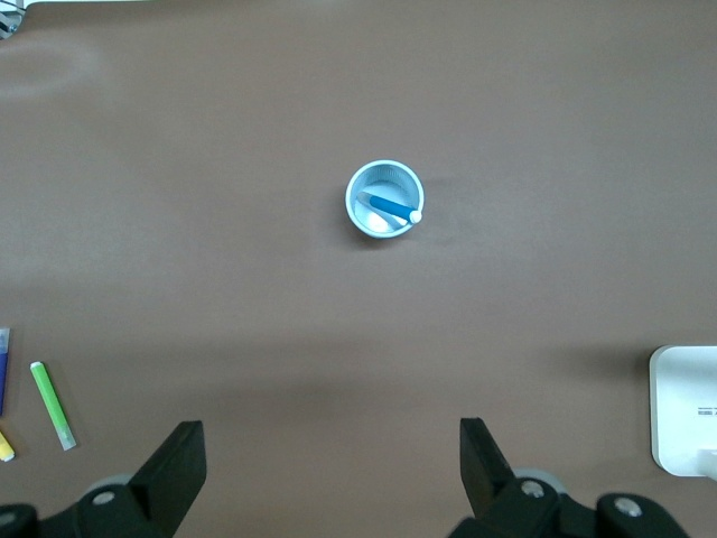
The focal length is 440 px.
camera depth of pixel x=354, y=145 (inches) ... 24
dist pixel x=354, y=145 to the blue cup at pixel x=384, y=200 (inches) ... 4
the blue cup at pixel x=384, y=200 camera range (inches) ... 21
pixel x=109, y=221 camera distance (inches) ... 24
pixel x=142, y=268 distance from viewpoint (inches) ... 24
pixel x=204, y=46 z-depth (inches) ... 24
